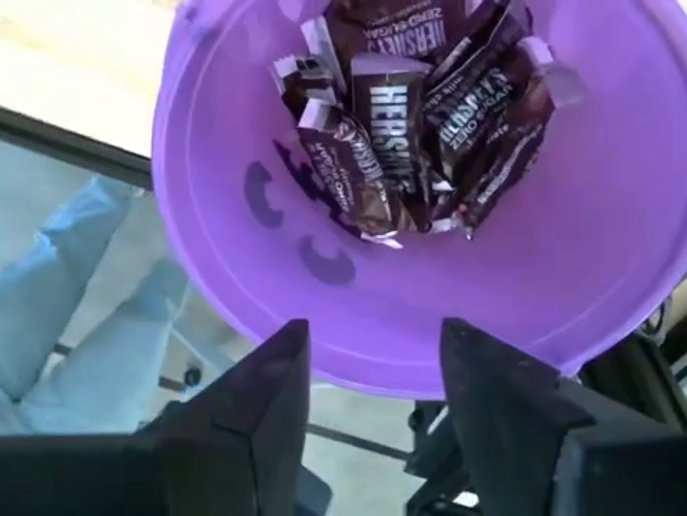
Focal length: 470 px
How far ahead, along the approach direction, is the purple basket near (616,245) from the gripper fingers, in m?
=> 0.037 m
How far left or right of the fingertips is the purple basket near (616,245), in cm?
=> 7.4 cm right
